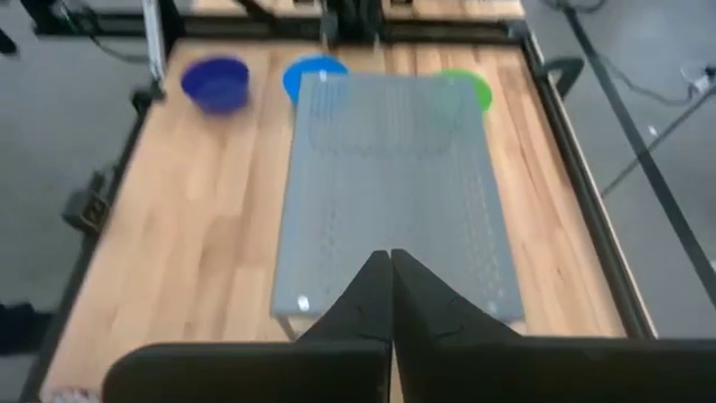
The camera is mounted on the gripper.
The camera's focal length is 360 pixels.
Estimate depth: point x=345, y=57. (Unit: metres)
0.73 m.
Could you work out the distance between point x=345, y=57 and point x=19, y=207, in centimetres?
139 cm.
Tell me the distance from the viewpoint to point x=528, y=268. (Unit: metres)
0.52 m.
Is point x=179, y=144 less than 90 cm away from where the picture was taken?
Yes.
